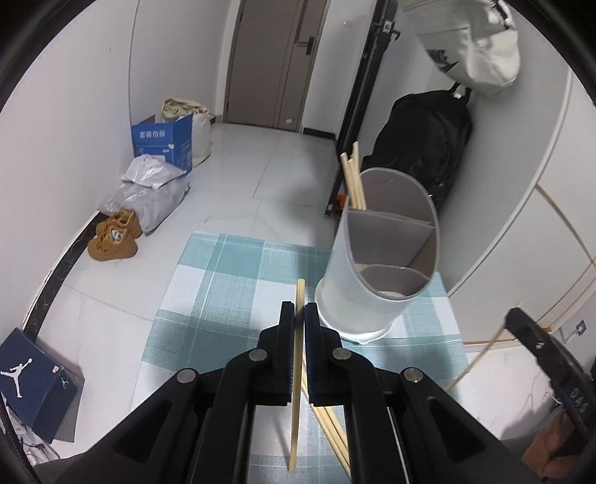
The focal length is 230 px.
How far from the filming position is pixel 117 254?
717 mm

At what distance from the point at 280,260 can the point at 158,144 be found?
1.09m

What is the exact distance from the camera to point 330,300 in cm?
25.5

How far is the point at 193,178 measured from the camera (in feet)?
4.04

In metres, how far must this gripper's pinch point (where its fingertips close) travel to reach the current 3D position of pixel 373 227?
0.14

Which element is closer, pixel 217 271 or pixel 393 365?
pixel 393 365

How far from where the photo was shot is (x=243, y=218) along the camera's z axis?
1.05m

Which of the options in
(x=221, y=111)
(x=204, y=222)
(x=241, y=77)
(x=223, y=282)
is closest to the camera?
(x=223, y=282)

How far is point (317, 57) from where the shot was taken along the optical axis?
160.6 centimetres

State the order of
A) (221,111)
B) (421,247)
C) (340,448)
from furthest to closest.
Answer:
1. (221,111)
2. (421,247)
3. (340,448)

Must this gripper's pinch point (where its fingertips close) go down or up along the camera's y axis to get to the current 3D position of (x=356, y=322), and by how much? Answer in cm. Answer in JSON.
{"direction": "down", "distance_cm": 3.8}

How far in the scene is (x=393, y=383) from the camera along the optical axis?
65mm

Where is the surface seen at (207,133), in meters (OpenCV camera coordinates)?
(-0.589, -0.797, 1.274)

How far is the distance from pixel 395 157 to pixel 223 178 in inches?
43.08

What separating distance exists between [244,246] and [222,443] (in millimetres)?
322

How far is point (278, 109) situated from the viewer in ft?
6.75

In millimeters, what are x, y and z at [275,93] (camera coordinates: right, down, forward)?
(-230, -1649, 1929)

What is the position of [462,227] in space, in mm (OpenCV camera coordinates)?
(342, -56, 386)

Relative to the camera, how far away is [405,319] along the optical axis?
1.006 feet

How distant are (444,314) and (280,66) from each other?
2.43 m

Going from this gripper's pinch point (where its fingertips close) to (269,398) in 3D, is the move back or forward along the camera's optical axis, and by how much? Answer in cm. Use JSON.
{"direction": "back", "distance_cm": 6.6}

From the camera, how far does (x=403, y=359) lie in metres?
0.26

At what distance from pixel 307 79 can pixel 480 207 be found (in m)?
2.21

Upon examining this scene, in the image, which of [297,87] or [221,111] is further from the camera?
[221,111]

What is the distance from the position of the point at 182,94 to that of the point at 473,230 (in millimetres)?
1910

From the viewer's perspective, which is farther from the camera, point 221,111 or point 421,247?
point 221,111

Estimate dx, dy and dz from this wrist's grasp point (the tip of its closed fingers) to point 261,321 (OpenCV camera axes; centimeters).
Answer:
(-4.4, 4.7, 13.9)
